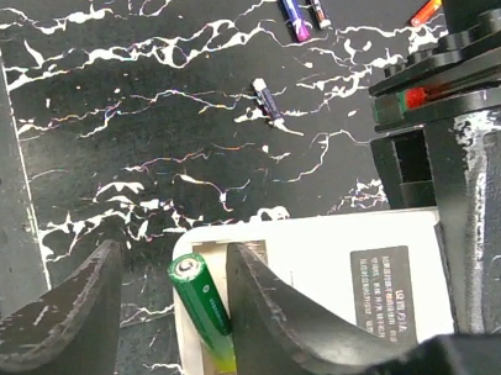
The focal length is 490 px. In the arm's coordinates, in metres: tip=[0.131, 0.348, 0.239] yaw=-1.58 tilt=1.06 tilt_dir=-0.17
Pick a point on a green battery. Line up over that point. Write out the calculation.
Green battery: pixel (190, 273)
Where the gripper would land: (176, 254)
Offset right in the picture ≈ 0.000 m
Offset up in the picture ≈ -0.006 m
Picture right, in the arm's axes = (cos(yaw), sin(yaw)) = (cos(-1.58), sin(-1.58)) = (-0.009, -1.000)
Picture up, in the arm's axes = (-sin(yaw), cos(yaw)) = (1.000, -0.009)
Move = offset right × picture right + offset up × picture up = 0.000 × (-0.009, -1.000) + (-0.006) × (1.000, -0.009) = (-0.006, 0.000) m
New position = tip + move = (0.131, 0.348) + (-0.006, 0.000) = (0.125, 0.348) m
Length of the move = √((-0.006)² + 0.000²) = 0.006 m
Lined up already (within 0.02 m)? 0.006 < 0.02, so yes
